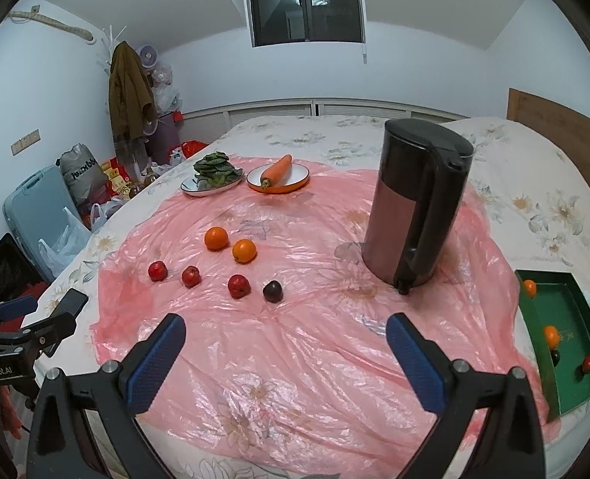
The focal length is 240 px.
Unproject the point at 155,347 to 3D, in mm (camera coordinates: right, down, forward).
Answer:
(-53, 41, 74)

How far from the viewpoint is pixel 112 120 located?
126.1cm

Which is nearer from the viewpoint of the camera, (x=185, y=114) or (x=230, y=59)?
(x=230, y=59)

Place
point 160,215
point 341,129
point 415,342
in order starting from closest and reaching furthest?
point 415,342 → point 160,215 → point 341,129

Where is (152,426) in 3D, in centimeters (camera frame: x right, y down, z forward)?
(-15.7, 20.8, 17.0)

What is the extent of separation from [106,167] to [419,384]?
2.168 meters

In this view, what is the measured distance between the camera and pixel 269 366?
242mm

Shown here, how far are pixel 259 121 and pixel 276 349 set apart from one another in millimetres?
1380

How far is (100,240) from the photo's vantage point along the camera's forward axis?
482 mm

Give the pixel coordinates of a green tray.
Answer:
(566,366)

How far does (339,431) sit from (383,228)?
27.4cm

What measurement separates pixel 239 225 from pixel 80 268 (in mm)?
406

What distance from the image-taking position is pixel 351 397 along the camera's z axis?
8.03 inches

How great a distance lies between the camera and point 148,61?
137.0 centimetres

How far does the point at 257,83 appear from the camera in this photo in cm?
175.3

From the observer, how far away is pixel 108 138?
140.4cm

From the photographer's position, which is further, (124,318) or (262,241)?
(262,241)

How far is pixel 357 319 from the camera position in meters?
0.293
